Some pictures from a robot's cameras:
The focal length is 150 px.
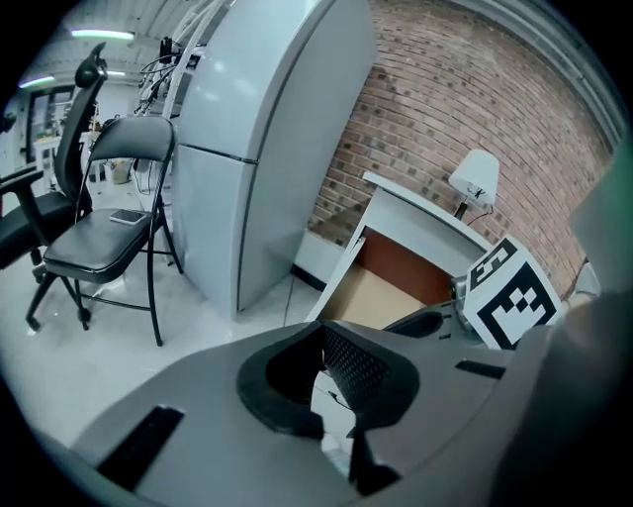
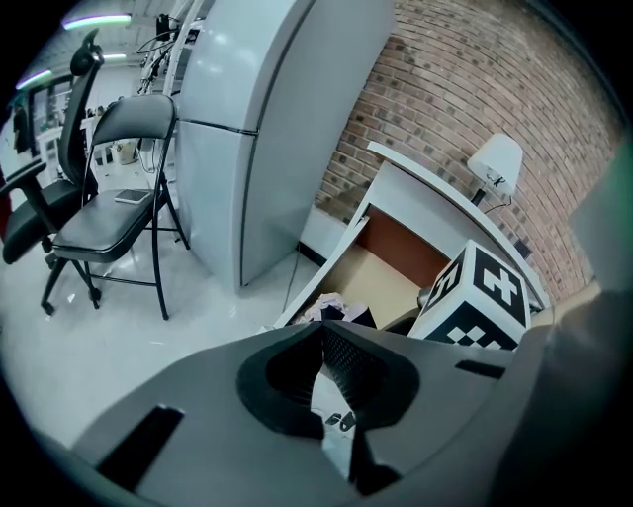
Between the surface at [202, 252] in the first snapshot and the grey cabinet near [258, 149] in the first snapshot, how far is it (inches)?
17.0 inches.
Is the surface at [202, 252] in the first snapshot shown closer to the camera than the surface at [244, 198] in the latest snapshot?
No.
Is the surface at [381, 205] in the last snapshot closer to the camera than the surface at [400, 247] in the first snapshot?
Yes.
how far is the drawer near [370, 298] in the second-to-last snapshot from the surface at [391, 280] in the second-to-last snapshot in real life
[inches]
3.0 inches.
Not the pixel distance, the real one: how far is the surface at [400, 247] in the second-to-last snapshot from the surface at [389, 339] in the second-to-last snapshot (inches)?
10.4 inches.
